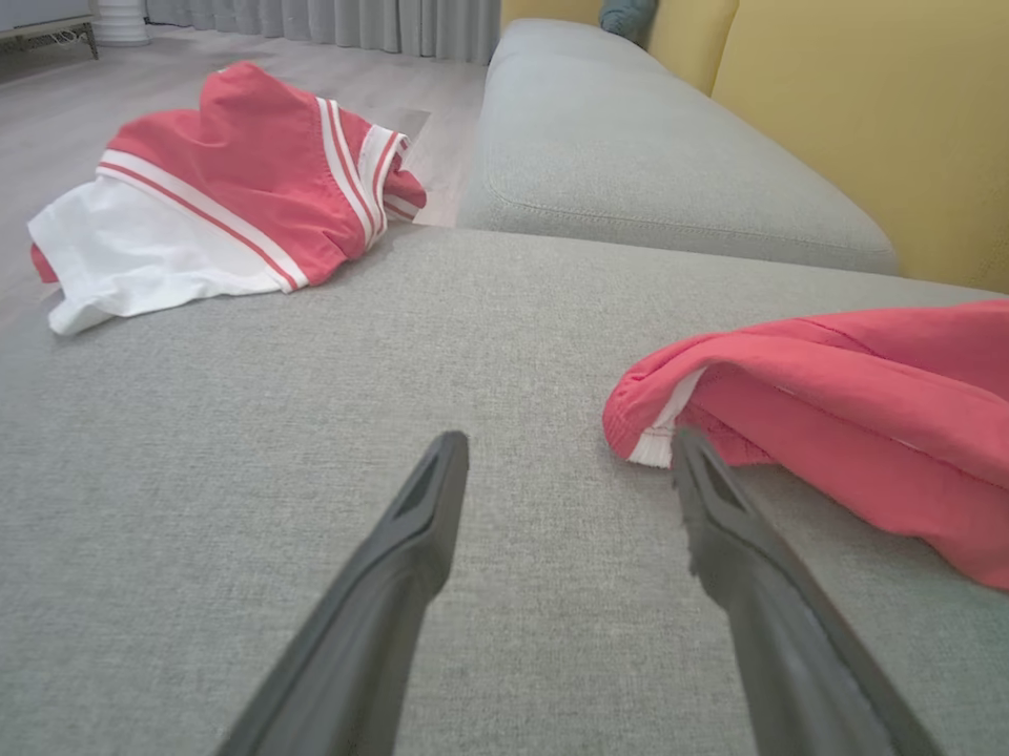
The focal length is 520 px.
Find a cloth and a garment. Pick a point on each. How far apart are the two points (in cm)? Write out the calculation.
Cloth: pixel (251, 187), depth ≈ 29.7 cm
Garment: pixel (924, 407), depth ≈ 18.3 cm
Gap in the image plane ≈ 34.0 cm
Depth gap = 29.7 - 18.3 = 11.4 cm
Straight-line distance = √(gap in the image plane² + depth gap²) = √(34.0² + 11.4²) = 35.9 cm
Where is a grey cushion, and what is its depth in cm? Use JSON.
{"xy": [152, 468], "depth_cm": 18.9}
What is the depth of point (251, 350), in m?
0.247
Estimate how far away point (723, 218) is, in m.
0.598
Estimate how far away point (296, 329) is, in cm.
26.2
